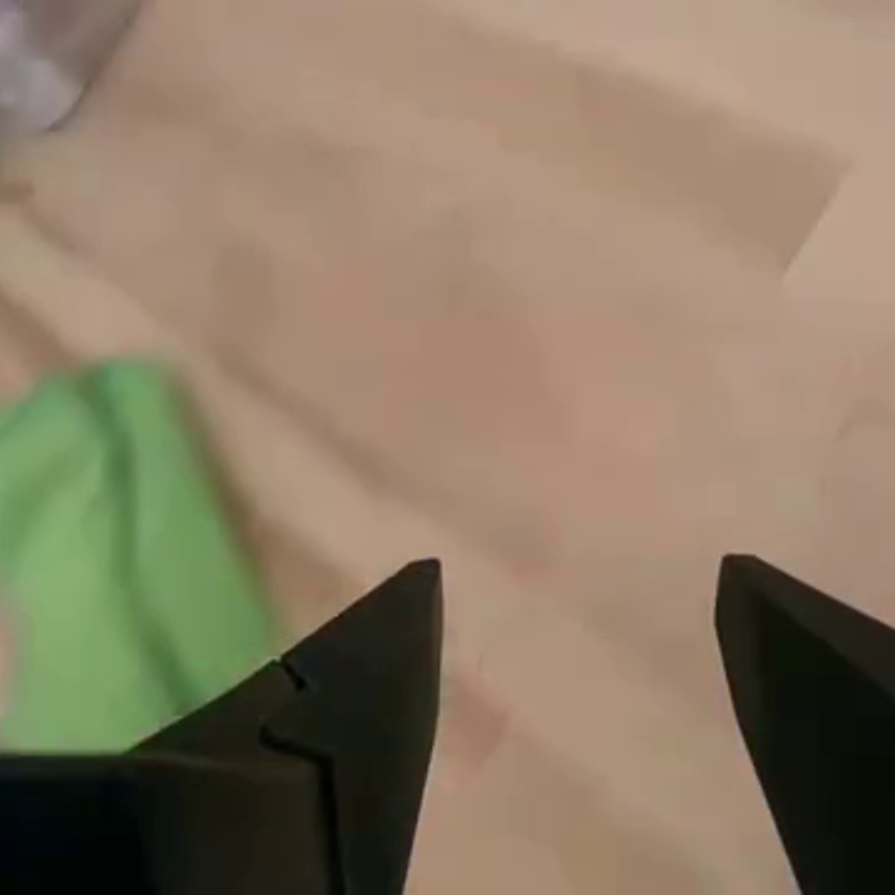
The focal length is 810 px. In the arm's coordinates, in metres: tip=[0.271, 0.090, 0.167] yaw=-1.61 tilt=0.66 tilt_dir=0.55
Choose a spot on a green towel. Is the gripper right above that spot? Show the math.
Green towel: pixel (108, 555)
Going straight down, the gripper lands at: (745, 589)
Error right in the picture ≈ -0.267 m
Error up in the picture ≈ 0.014 m
Picture right, in the arm's axes = (cos(yaw), sin(yaw)) = (cos(-1.61), sin(-1.61)) = (-0.039, -0.999)
Picture up, in the arm's axes = (-sin(yaw), cos(yaw)) = (0.999, -0.039)
Move = error right · picture right + error up · picture up = -0.267 · (-0.039, -0.999) + 0.014 · (0.999, -0.039) = (0.024, 0.266) m
Goal = tip + move = (0.271, 0.090) + (0.024, 0.266) = (0.295, 0.356) m
Length of the move = √(0.024² + 0.266²) = 0.267 m
Lined up (within 0.02 m)? 0.267 ≥ 0.02, so no
